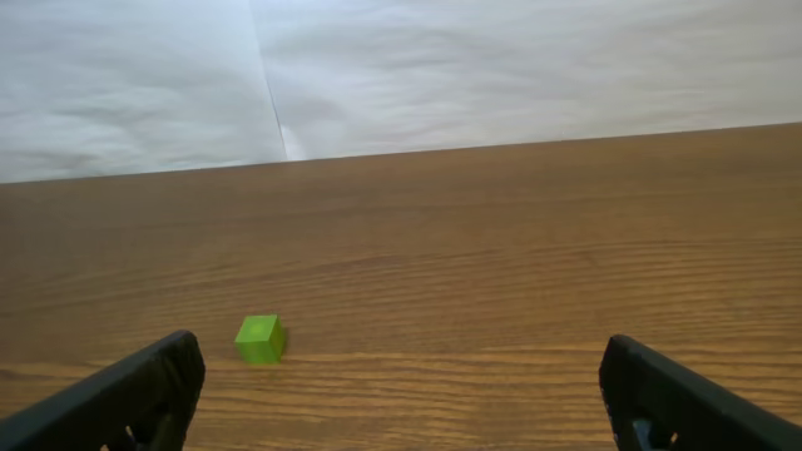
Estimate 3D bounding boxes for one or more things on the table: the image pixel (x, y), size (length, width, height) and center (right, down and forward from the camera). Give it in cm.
green cube: [260, 338]; [3.0, 2.6, 2.7]; [-10.7, 9.0, 31.8] cm

